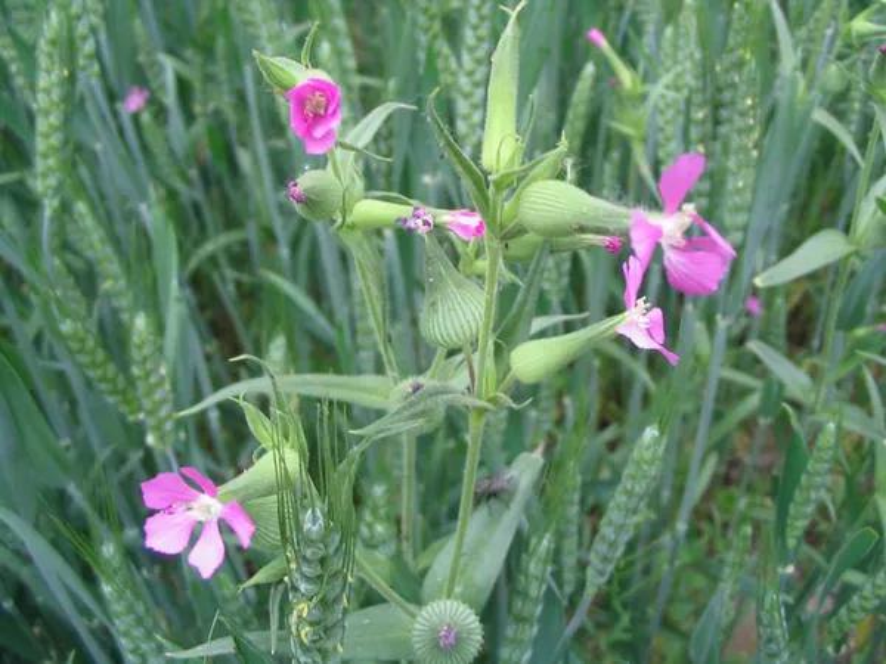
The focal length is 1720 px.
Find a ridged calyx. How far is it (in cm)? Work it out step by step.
Location: (567, 211)
Edges: (519, 204), (629, 219)
Apparent span = sqrt((629 - 519)^2 + (219 - 204)^2) = 111 px
Physical span ≈ 2.2 cm
Depth = focal length * physical span / apparent span = 1720 * 2.2 / 111 = 34.1 cm
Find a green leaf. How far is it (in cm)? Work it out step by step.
Location: (307, 388)
Edges: (179, 413), (392, 387)
Apparent span = sqrt((392 - 179)^2 + (413 - 387)^2) = 215 px
Physical span ≈ 5.0 cm
Depth = focal length * physical span / apparent span = 1720 * 5.0 / 215 = 40.0 cm
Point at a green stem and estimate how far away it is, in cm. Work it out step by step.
Location: (476, 415)
Edges: (449, 595), (496, 238)
Apparent span = sqrt((496 - 449)^2 + (595 - 238)^2) = 360 px
Physical span ≈ 7.8 cm
Depth = focal length * physical span / apparent span = 1720 * 7.8 / 360 = 37.3 cm
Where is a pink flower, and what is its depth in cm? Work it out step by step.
Location: (671, 229)
Edges: (666, 168), (697, 294)
Apparent span = sqrt((697 - 666)^2 + (294 - 168)^2) = 130 px
Physical span ≈ 2.6 cm
Depth = focal length * physical span / apparent span = 1720 * 2.6 / 130 = 34.4 cm
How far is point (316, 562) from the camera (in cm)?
32.9
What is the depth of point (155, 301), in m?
0.477
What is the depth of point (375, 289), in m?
0.389
